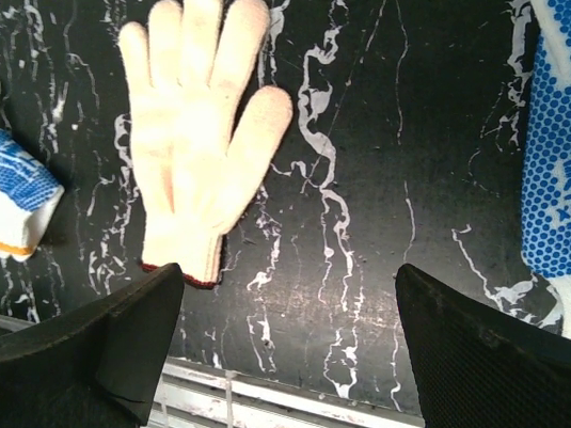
If you measured from the camera, would point [505, 271] or point [224, 216] be closer?
point [505, 271]

Depth of point [419, 220] from the viewer?
0.248 m

Which is more close to camera, point [494, 185] or point [213, 207]?
point [494, 185]

Determine the distance from point [505, 271] to point [224, 216].
0.184 m

Need the closer of point [84, 301] and point [489, 326] to the camera.
point [489, 326]

